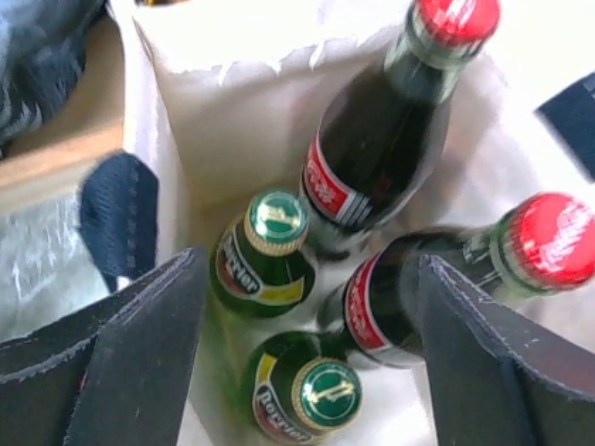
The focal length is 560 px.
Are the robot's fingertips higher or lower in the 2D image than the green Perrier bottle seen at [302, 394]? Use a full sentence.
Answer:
In the 2D image, the robot's fingertips appear higher than the green Perrier bottle seen at [302, 394].
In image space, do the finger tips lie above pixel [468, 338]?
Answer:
Yes.
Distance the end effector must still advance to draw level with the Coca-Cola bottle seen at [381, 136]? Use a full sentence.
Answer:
Counting only the direction the gripper points, the Coca-Cola bottle seen at [381, 136] is ahead of the jaw tips by 89 mm.
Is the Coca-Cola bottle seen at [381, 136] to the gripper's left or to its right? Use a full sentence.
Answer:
Compared with the jaws, the Coca-Cola bottle seen at [381, 136] is off to the right.
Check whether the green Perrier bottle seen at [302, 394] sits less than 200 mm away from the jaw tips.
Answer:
yes
